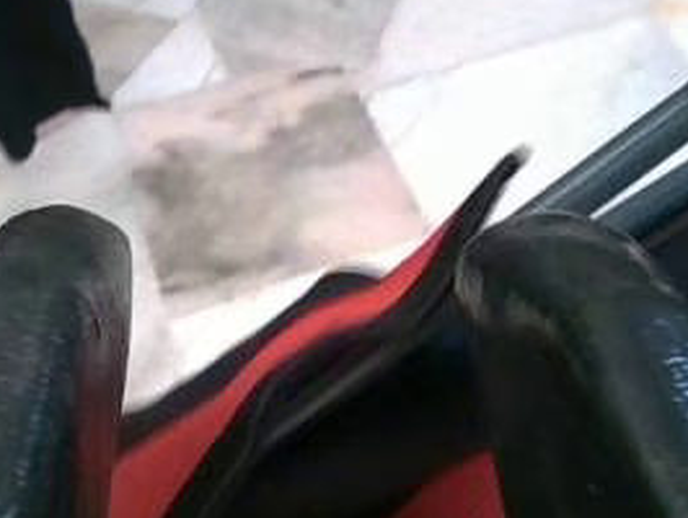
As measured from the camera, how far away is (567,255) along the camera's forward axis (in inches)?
3.49

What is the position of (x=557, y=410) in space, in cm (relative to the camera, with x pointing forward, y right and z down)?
(7.8, 1.5, 1.1)

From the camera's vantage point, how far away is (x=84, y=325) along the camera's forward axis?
0.074 m

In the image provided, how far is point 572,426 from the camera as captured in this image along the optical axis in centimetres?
7.5

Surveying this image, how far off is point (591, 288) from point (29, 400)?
0.141ft

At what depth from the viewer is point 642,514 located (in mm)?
66

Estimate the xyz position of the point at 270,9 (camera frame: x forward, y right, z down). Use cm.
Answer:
(132.7, -9.6, -32.5)

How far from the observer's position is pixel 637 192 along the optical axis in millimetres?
126

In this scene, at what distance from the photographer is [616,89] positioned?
1095mm

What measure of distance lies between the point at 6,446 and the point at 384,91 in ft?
3.777

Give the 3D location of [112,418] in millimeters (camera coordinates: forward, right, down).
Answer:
(84, -19, 13)

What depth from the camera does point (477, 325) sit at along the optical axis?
99mm

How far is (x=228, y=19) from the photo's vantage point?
4.414 feet

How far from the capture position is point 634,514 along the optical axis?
0.066 m
